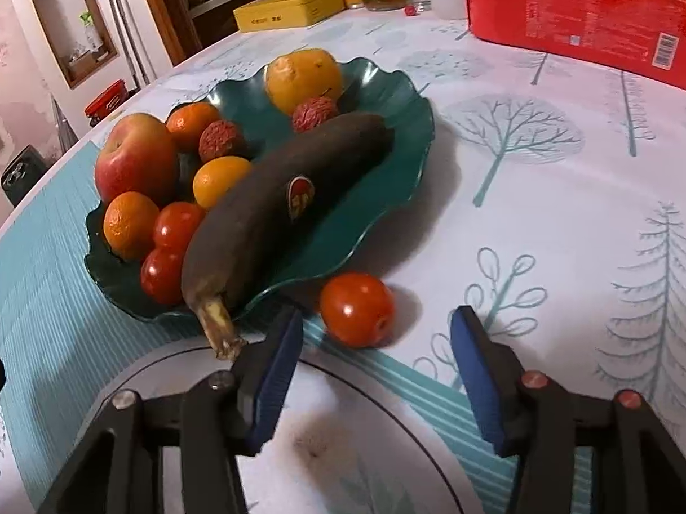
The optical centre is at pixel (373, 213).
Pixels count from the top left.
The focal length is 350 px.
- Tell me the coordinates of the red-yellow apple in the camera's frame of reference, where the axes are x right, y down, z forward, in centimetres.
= (-14.3, -4.0, 16.9)
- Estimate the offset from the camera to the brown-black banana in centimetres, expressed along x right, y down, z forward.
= (-3.7, -2.1, 15.9)
